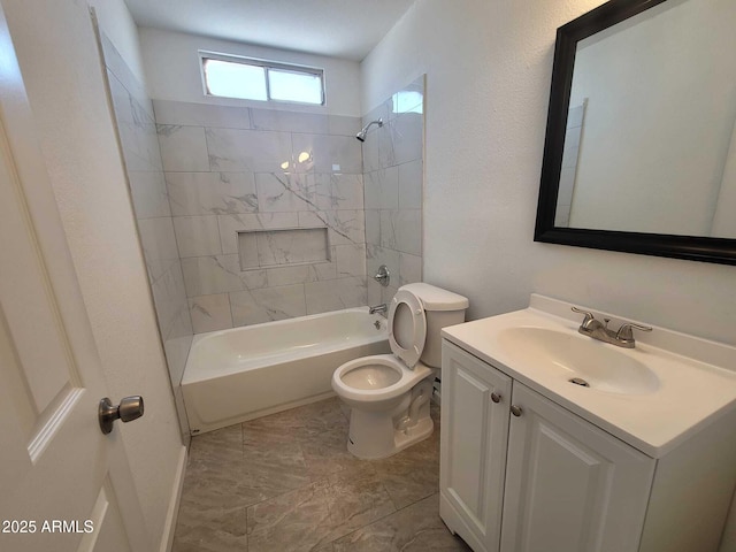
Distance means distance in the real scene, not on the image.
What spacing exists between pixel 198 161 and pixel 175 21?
32.5 inches

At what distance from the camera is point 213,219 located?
2.41 metres

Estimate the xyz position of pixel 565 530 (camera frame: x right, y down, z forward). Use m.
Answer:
(0.50, 0.65, 0.80)

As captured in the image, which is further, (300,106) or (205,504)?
(300,106)

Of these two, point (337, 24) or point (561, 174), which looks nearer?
point (561, 174)

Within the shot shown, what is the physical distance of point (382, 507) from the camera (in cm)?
144

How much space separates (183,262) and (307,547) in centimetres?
199

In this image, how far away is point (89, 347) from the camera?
0.61m

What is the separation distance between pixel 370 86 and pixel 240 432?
8.71 feet

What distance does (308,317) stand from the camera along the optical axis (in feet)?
9.23

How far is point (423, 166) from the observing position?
1.91m

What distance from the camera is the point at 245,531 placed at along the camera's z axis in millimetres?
1357

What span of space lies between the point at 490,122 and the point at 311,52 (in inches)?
68.4

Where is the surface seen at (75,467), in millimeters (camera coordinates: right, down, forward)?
(-451, 295, 485)

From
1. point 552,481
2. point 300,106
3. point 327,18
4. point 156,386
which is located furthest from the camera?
point 300,106

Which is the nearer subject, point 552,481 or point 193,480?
point 552,481

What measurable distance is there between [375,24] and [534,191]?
5.34 ft

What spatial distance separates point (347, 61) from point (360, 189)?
1.02 meters

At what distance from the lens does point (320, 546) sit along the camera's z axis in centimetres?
128

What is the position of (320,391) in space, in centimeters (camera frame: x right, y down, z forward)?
(-34, 82, 222)

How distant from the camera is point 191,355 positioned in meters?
2.22

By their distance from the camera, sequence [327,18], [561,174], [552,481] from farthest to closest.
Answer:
[327,18] → [561,174] → [552,481]

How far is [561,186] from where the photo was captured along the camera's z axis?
3.88 feet
